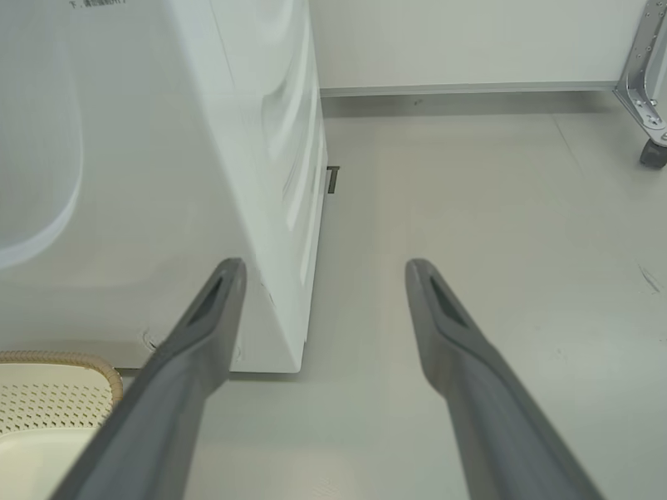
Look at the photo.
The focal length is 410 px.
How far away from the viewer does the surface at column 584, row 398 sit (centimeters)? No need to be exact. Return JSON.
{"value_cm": 44}

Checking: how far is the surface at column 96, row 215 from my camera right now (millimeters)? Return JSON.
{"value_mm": 274}

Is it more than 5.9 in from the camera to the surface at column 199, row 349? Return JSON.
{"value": false}

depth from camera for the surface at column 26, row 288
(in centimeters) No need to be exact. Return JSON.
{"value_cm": 35}

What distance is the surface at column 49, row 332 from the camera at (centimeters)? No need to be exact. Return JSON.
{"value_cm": 41}

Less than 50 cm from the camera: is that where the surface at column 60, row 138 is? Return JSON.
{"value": true}

